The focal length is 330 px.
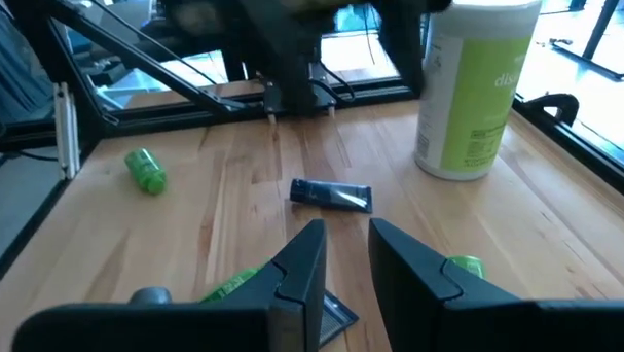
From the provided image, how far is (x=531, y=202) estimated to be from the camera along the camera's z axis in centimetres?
39.2

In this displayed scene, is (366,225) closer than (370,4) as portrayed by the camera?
No

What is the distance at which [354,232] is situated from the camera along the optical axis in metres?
0.381

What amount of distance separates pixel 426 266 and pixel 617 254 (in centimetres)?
38.8

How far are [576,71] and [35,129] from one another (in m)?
3.240

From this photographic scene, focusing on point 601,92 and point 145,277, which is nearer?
point 145,277

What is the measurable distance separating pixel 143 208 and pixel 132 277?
0.110 m

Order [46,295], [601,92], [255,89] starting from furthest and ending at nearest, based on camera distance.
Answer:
1. [601,92]
2. [255,89]
3. [46,295]

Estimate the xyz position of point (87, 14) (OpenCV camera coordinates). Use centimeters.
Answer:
(-32.7, -23.5, 48.4)

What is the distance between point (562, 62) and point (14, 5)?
3341mm

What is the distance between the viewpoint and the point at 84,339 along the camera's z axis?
3.5 cm

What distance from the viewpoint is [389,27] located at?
0.195m

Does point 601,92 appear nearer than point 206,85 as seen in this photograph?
No

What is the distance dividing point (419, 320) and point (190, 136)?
565 millimetres

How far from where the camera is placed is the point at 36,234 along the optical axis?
0.417 metres

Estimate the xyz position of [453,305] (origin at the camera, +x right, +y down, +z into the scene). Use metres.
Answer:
(0.024, 0.022, 0.055)

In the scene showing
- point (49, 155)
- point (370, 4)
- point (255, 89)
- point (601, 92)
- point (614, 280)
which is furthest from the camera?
point (601, 92)

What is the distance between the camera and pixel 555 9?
3.278 meters

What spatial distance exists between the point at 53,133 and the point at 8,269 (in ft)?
0.980

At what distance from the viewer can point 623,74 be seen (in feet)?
7.662

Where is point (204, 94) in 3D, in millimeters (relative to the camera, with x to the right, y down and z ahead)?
(-183, -139, 565)

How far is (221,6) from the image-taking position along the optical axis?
6.71 inches

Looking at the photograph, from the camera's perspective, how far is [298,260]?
73mm
